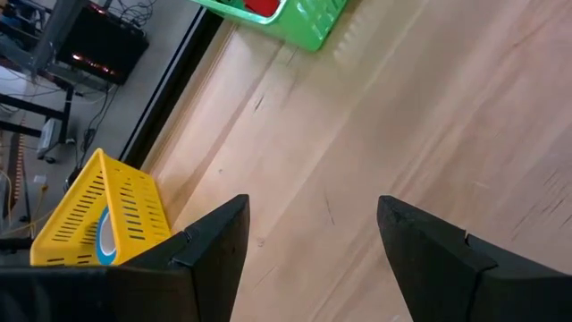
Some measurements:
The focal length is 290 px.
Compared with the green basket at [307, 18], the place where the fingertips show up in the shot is lower.
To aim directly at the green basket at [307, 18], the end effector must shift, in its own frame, up.
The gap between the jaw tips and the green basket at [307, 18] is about 127 millimeters.
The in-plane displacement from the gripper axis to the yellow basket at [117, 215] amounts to 141 millimeters to the left and 57 millimeters down.
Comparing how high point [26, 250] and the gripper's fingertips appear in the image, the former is lower.
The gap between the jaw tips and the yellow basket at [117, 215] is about 180 millimeters.
